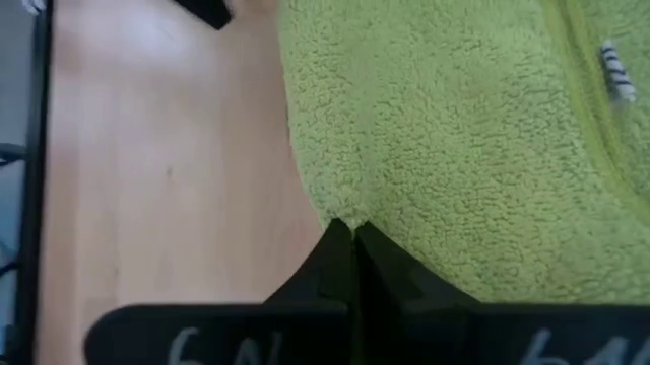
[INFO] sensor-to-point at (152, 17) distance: 24.1 cm
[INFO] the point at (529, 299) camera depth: 10.8 cm
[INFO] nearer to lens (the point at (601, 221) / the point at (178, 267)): the point at (601, 221)
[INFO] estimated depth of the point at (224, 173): 18.9 cm
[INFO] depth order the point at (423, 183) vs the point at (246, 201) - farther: the point at (246, 201)
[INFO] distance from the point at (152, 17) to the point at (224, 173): 14.6 cm
